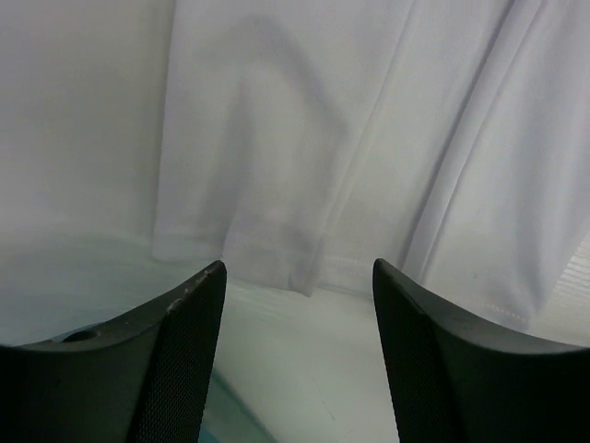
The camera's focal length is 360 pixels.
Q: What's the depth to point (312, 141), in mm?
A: 178mm.
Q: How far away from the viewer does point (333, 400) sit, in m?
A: 0.248m.
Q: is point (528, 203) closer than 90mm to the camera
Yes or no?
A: No.
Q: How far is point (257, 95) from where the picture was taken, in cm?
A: 16.7cm.
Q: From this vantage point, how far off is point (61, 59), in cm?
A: 15.5cm.
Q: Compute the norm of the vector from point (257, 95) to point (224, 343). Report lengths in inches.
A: 5.7in.
